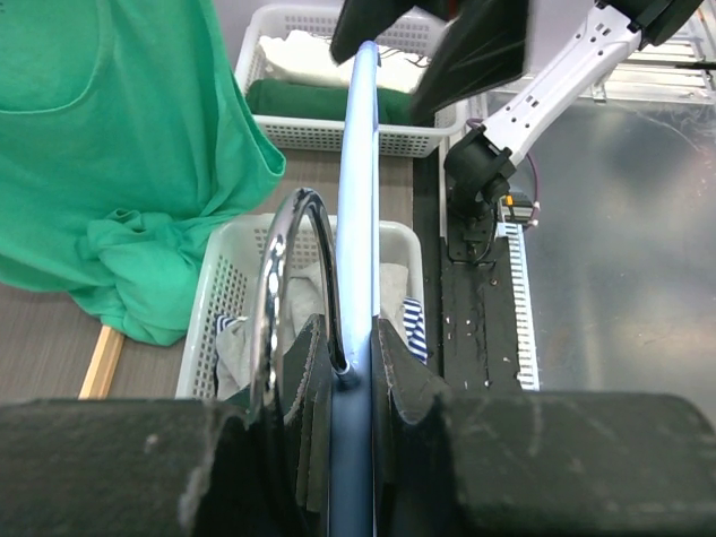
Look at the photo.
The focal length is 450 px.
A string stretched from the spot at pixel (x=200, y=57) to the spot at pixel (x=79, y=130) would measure 0.157 m.
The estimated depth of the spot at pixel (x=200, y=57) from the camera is 0.383 m.
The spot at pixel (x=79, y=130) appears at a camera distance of 0.437 m.
